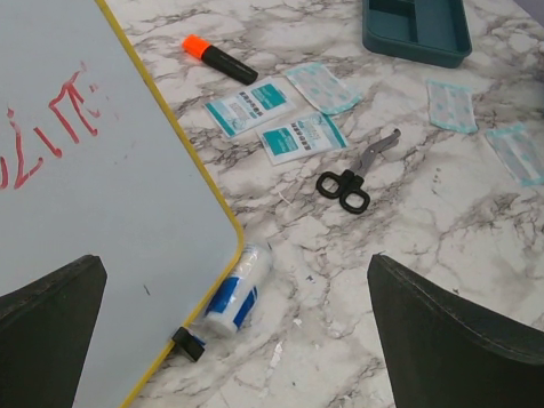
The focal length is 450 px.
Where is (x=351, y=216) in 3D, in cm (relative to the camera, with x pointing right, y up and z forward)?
(8.6, -1.4, 48.9)

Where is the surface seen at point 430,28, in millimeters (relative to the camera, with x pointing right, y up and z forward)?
(244, 272, 700)

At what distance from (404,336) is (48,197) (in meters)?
0.240

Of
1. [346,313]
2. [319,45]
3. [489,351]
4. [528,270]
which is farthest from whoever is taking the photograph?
[319,45]

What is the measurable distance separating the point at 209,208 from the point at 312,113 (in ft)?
0.775

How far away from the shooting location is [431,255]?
0.480m

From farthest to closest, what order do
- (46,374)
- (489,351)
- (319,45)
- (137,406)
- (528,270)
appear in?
(319,45)
(528,270)
(137,406)
(46,374)
(489,351)

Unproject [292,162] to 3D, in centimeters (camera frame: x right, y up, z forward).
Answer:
(2.3, 4.7, 51.5)

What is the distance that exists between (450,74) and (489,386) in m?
0.650

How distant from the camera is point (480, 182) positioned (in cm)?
54.7

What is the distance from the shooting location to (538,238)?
515mm

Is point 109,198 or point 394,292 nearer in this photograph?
point 394,292

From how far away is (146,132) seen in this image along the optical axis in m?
0.327

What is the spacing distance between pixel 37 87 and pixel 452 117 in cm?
50.8

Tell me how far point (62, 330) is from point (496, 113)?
639mm

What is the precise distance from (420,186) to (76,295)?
464mm

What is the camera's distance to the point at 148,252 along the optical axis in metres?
0.336

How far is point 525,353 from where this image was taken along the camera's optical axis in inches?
2.75

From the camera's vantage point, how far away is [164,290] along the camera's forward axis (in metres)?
0.351

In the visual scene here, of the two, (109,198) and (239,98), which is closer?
(109,198)

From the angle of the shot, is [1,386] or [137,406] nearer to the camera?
[1,386]

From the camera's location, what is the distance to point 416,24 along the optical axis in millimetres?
674

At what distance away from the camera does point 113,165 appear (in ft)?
1.013
